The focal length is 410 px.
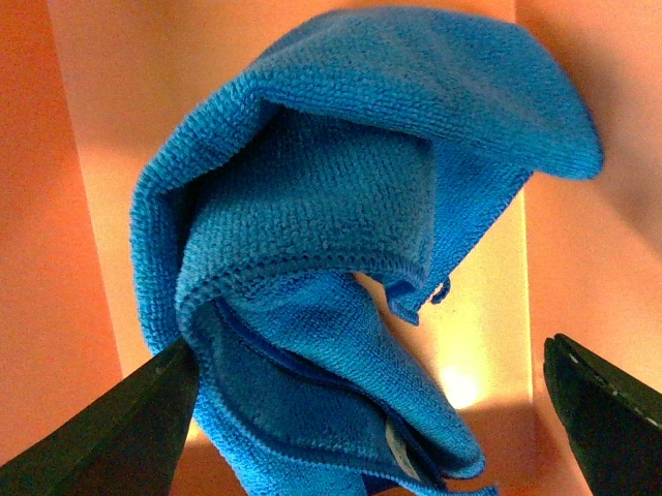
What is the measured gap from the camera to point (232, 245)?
8.6 centimetres

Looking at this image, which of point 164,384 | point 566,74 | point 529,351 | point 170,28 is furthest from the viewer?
point 529,351

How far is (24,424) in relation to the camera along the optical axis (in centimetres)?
16.5

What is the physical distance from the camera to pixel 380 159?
10.0 cm

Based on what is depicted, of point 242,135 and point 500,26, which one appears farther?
point 500,26

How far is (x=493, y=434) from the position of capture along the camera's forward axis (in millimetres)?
230

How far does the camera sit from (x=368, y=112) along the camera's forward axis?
96mm

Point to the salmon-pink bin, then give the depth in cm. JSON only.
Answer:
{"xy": [84, 206], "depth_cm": 21.2}

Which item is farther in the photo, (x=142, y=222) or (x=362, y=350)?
(x=362, y=350)

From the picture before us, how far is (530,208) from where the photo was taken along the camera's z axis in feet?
0.64

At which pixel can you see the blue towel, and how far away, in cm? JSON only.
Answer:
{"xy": [342, 238], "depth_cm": 8.4}

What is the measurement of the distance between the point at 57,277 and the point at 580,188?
22.7cm

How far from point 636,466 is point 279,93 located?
100mm

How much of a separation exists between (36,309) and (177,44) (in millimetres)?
138

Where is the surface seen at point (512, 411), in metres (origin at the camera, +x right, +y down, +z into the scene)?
(0.101, 0.089, 0.229)

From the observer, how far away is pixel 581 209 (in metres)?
0.15

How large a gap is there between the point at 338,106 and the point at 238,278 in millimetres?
45

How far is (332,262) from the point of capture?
82 mm

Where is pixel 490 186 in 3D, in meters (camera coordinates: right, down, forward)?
(0.062, -0.026, 0.159)
